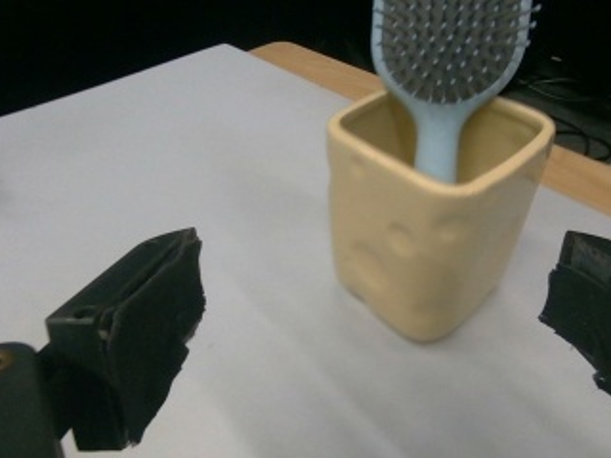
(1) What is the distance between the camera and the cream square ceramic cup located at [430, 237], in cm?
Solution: 17
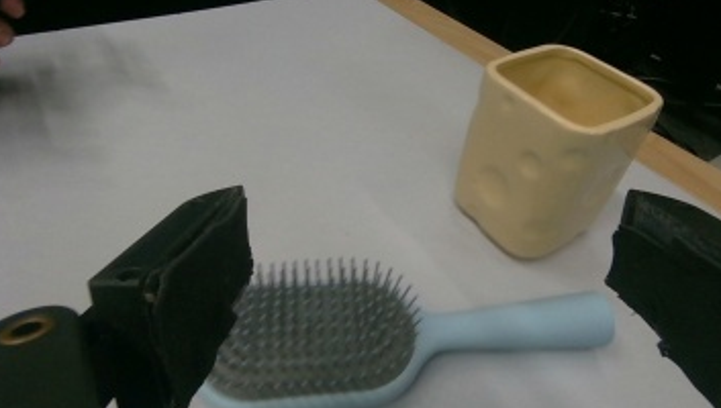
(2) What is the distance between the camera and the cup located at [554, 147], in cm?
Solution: 23
